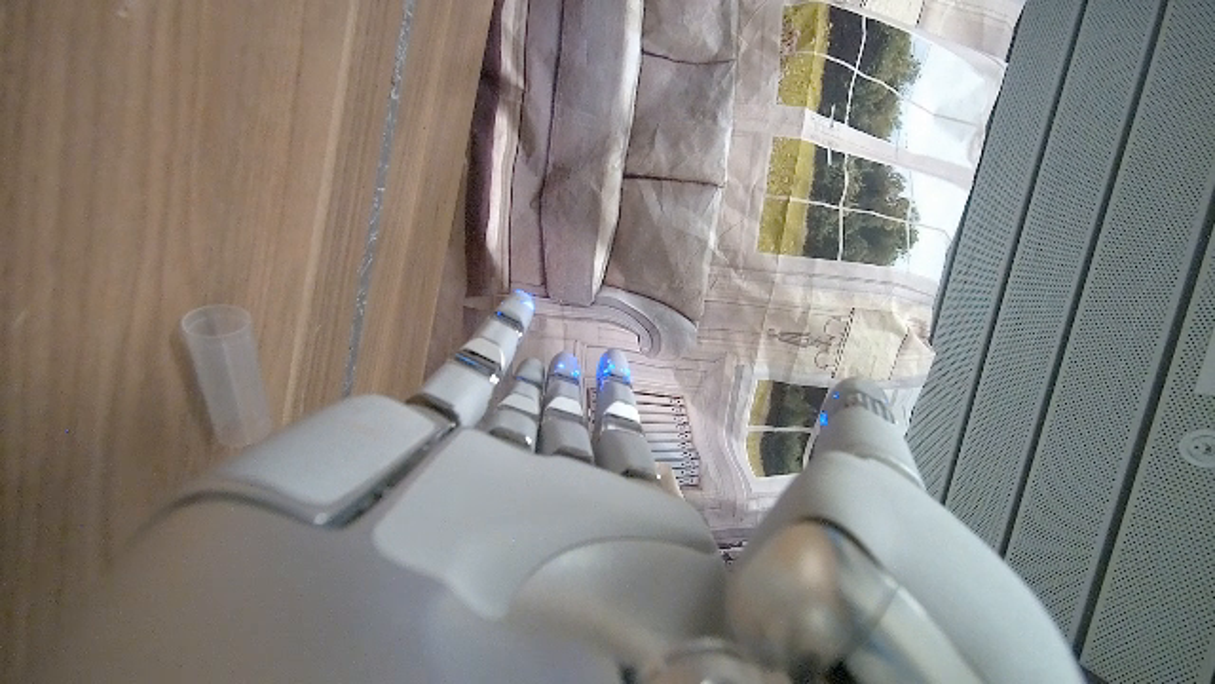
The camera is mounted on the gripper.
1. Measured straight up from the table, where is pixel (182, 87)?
It's 0.0 inches up.
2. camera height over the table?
The camera is at 5.6 inches.
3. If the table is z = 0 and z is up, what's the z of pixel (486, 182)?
It's 1.3 inches up.
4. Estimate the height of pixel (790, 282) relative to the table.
Its height is 19.4 inches.
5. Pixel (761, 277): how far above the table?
It's 17.7 inches up.
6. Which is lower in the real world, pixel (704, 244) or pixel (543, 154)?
It's pixel (543, 154).
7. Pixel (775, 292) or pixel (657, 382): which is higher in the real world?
Pixel (775, 292) is higher.
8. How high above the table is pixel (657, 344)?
It's 13.0 inches up.
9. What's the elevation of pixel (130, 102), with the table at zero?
Its height is 0.0 inches.
